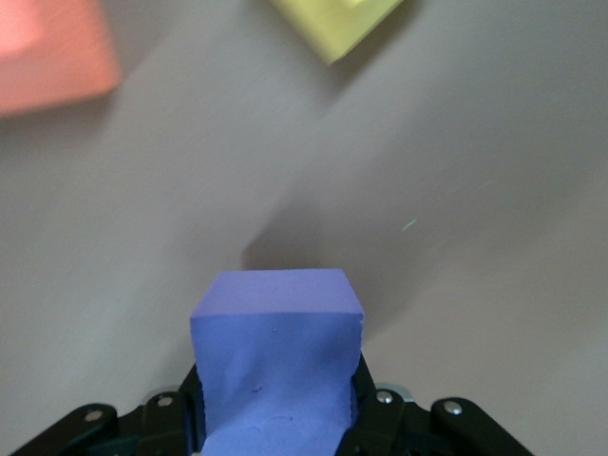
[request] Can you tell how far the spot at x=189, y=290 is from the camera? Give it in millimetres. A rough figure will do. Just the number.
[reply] 197
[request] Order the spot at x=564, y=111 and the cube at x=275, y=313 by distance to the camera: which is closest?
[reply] cube at x=275, y=313
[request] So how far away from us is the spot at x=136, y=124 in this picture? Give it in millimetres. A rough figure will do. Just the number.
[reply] 184
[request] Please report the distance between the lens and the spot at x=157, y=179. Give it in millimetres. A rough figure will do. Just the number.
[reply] 188
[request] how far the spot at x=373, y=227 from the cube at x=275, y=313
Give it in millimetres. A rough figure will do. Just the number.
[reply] 94
